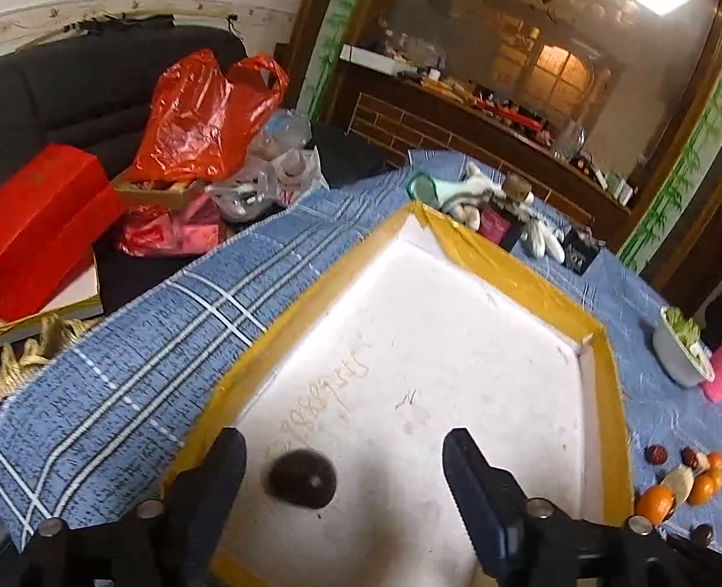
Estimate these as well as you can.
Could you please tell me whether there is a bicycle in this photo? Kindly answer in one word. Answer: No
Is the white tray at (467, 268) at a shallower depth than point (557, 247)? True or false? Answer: True.
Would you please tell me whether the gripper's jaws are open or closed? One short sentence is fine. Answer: The gripper's jaws are open.
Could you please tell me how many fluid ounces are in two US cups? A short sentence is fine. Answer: There are 16 US fluid ounces in two US cups.
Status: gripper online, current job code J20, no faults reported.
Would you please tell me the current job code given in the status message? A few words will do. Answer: Job code J20
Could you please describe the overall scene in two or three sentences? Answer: A gripper is held over a shallow white tray edged with yellow tape, which has a dark rounded object inside and sits on a blue plaid cloth. Orange fruits and a bowl of greens are to the right, while red bags and a red box rest on a dark sofa to the left. A cluttered ledge runs along the back of the room.
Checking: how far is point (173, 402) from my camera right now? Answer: Point (173, 402) sits about 5.8 inches away.
